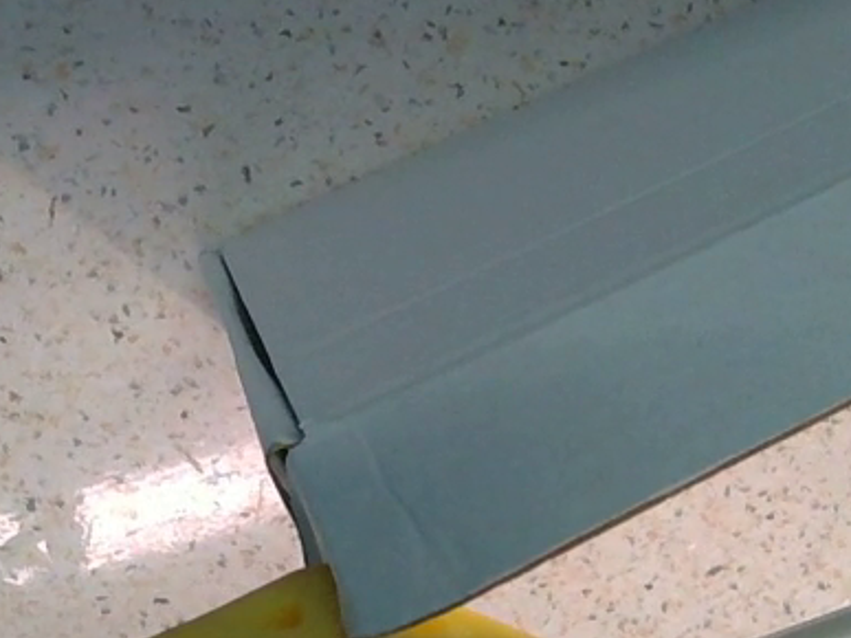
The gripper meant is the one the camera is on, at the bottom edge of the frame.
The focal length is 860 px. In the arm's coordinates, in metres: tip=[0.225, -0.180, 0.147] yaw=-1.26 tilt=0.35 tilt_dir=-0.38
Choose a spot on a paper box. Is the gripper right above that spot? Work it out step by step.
Paper box: at (553, 317)
Where the gripper would land: (231, 335)
Offset right in the image ~ 0.028 m
Offset up in the image ~ 0.031 m
Image right, in the arm's axes = (cos(yaw), sin(yaw)) = (cos(-1.26), sin(-1.26)) = (0.306, -0.952)
Image up, in the arm's axes = (-sin(yaw), cos(yaw)) = (0.952, 0.306)
Move = offset right * image right + offset up * image up = 0.028 * (0.306, -0.952) + 0.031 * (0.952, 0.306) = (0.038, -0.017) m
Goal = tip + move = (0.225, -0.180) + (0.038, -0.017) = (0.263, -0.197) m
Length of the move = sqrt(0.038**2 + (-0.017)**2) = 0.042 m
Lined up (within 0.02 m)? 0.042 >= 0.02, so no
